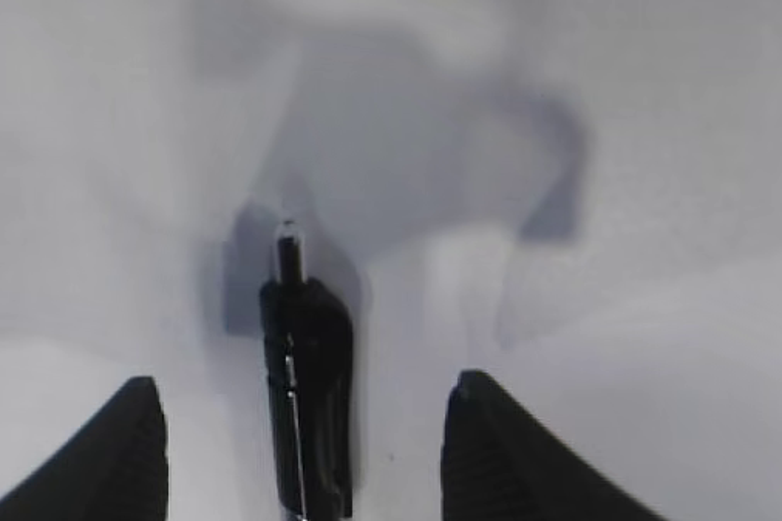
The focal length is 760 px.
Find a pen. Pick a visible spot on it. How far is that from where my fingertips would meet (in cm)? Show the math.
Where the fingertips would meet: pixel (299, 396), depth ≈ 12.1 cm
Pen: pixel (308, 331), depth ≈ 13.0 cm
Forward = object depth − fingertip depth = 13.0 − 12.1 = 0.9 cm
Right of the fingertips ≈ 0.1 cm
Down from the fingertips ≈ -0.9 cm
Total distance = √(forward² + right² + down²) = √(0.9² + 0.1² + (-0.9)²) = 1.3 cm
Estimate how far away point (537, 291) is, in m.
0.134
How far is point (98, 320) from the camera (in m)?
0.142
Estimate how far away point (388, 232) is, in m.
0.132
